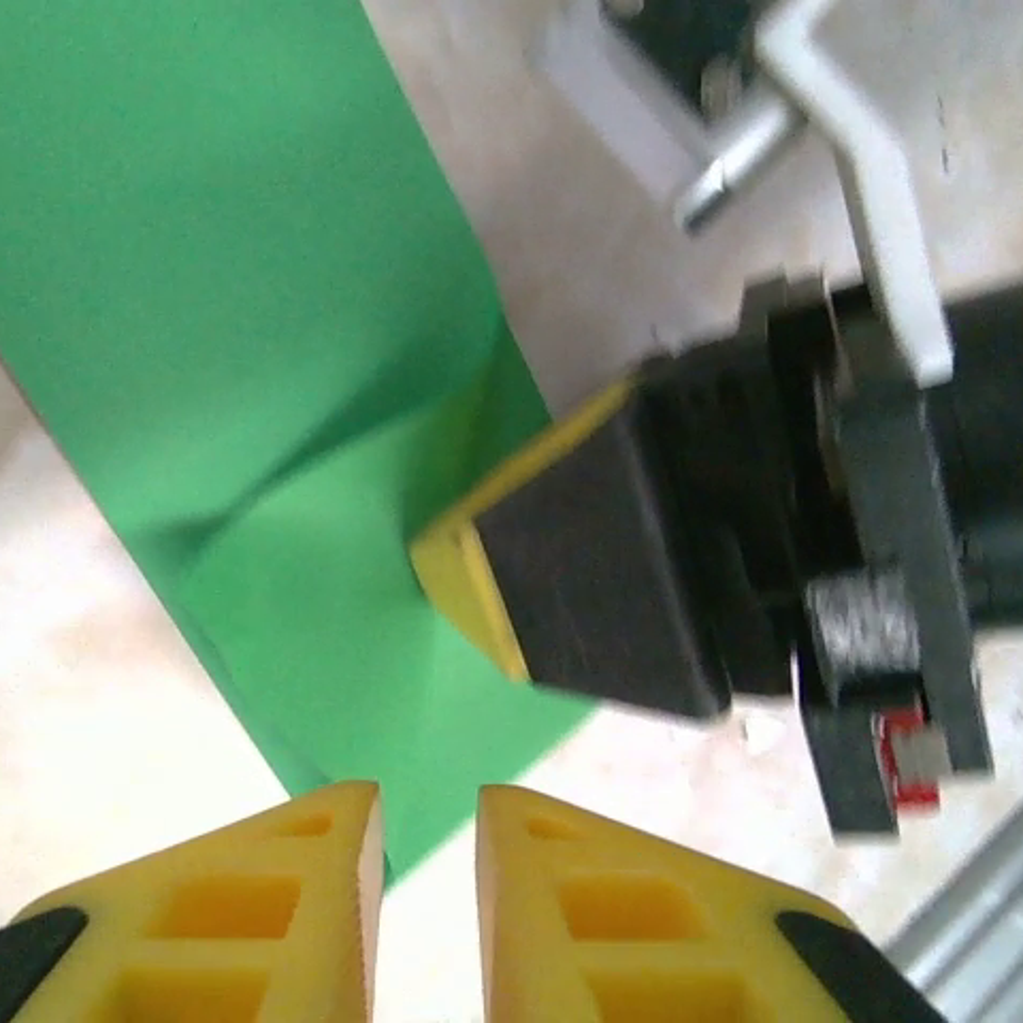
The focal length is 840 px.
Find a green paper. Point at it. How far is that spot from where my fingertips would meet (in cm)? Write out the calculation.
Where the fingertips would meet: at (430, 824), depth ≈ 9.4 cm
Green paper: at (188, 212), depth ≈ 16.3 cm
Forward = object depth - fingertip depth = 16.3 - 9.4 = 6.9 cm
Right of the fingertips ≈ -4.6 cm
Down from the fingertips ≈ -9.4 cm
Distance = √(forward² + right² + down²) = √(6.9² + (-4.6)² + (-9.4)²) = 12.5 cm
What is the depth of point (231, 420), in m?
0.17
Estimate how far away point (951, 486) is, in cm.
11.9
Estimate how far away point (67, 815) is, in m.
0.17
